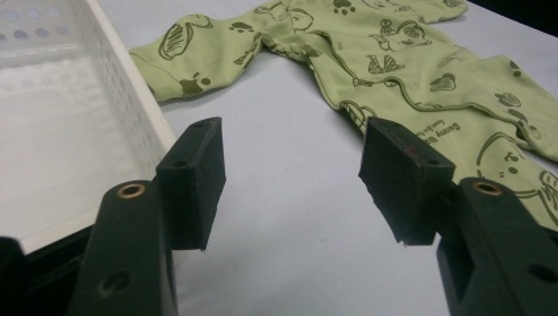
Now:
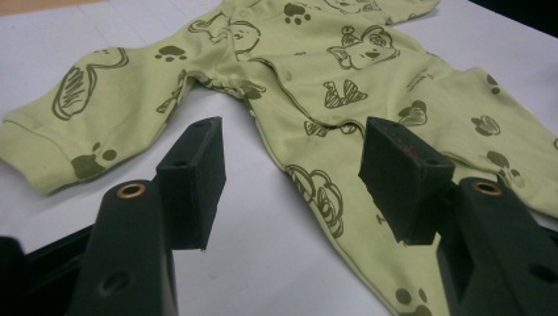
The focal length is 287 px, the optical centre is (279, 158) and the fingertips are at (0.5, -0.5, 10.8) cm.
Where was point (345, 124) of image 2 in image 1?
[387, 80]
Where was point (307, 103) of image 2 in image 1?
[354, 67]
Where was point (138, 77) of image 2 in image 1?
[219, 38]
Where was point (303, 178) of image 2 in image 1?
[355, 109]
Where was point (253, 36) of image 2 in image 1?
[307, 20]
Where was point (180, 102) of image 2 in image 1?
[254, 57]
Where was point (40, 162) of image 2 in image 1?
[158, 79]
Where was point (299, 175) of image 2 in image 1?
[352, 107]
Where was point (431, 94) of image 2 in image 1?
[459, 71]
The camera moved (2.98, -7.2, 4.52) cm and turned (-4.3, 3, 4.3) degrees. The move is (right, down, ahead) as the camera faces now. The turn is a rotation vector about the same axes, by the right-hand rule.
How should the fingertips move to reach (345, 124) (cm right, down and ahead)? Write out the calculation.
Match in image 1: (387, 80)
Lens distortion: small
Without the rotation = (387, 80) rotated by (4.3, -3, -4.3) degrees = (366, 51)
Parallax in y = 51 - 124 = -73 px
Pixels from centre = 51 - 158 = -107 px
Depth = (focal length * move down - pixels from centre * move ahead) / parallax = (287 * (-7.2) - (-107) * 4.52) / (-73) = (-2066.4 - (-483.64)) / (-73) = -1582.76 / (-73) = 21.7 cm
Right of the camera = (x - centre x) * depth / focal length = (345 - 279) * 21.7 / 287 = 5.0 cm
Down from the camera = (y - centre y) * depth / focal length = (124 - 158) * 21.7 / 287 = -2.6 cm
From the fingertips = (right, down, depth) - fingertips = (5.0, -2.6, 21.7) - (0.5, -0.5, 10.8) = (4.5, -2.1, 10.9) cm
Between the fingers? no
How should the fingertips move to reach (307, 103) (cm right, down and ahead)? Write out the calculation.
Match in image 1: (354, 67)
Lens distortion: small
Without the rotation = (354, 67) rotated by (4.3, -3, -4.3) degrees = (332, 39)
Parallax in y = 39 - 103 = -64 px
Pixels from centre = 39 - 158 = -119 px
Depth = (focal length * move down - pixels from centre * move ahead) / parallax = (287 * (-7.2) - (-119) * 4.52) / (-64) = (-2066.4 - (-537.88)) / (-64) = -1528.52 / (-64) = 23.9 cm
Right of the camera = (x - centre x) * depth / focal length = (307 - 279) * 23.9 / 287 = 2.3 cm
Down from the camera = (y - centre y) * depth / focal length = (103 - 158) * 23.9 / 287 = -4.6 cm
From the fingertips = (right, down, depth) - fingertips = (2.3, -4.6, 23.9) - (0.5, -0.5, 10.8) = (1.8, -4.1, 13.1) cm
Between the fingers? no
